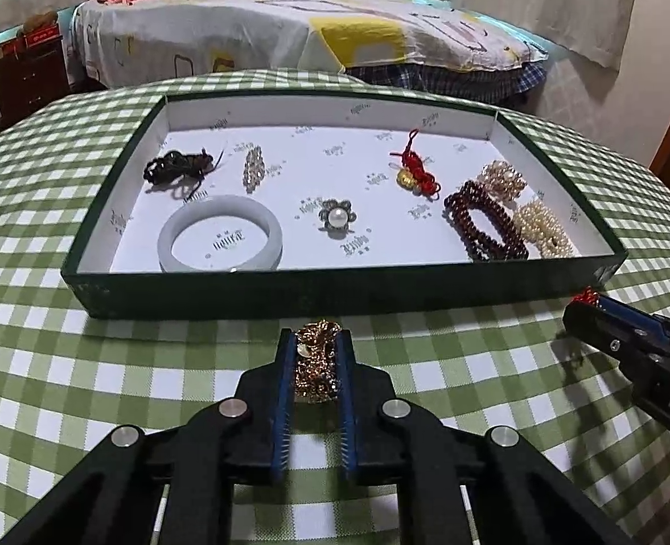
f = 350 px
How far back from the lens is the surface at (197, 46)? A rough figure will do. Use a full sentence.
Along the camera's viewing axis, the surface at (197, 46) is 58cm out.
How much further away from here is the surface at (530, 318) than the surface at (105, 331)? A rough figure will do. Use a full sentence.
Relative to the surface at (105, 331), the surface at (530, 318) is further back by 4cm.
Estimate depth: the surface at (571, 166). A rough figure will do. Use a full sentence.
The camera depth at the surface at (571, 166) is 34cm.
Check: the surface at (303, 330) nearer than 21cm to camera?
Yep
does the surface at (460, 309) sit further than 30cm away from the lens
Nope
